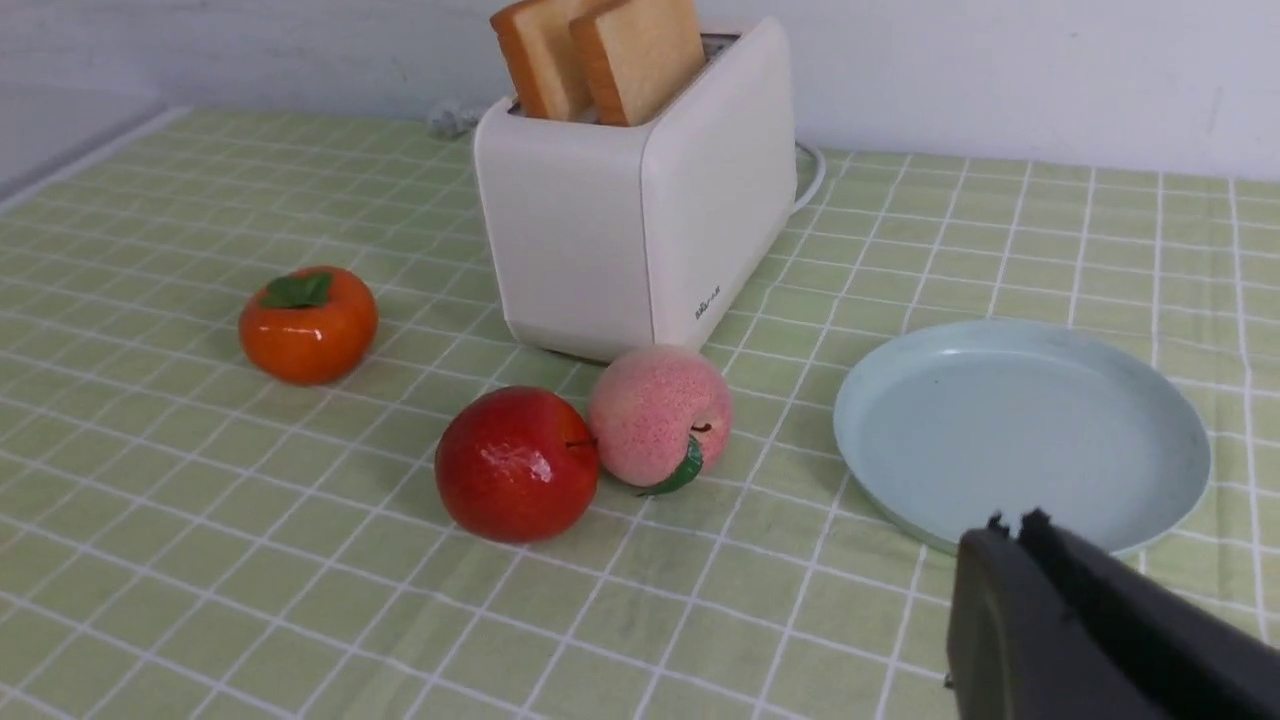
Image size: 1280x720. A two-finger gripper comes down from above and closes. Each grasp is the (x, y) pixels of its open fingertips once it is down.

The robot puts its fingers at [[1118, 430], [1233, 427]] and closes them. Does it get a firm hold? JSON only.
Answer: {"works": true}

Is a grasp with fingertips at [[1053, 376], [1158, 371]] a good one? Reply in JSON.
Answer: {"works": false, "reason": "slips"}

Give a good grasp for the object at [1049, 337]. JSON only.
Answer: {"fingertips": [[1080, 398], [1164, 366]]}

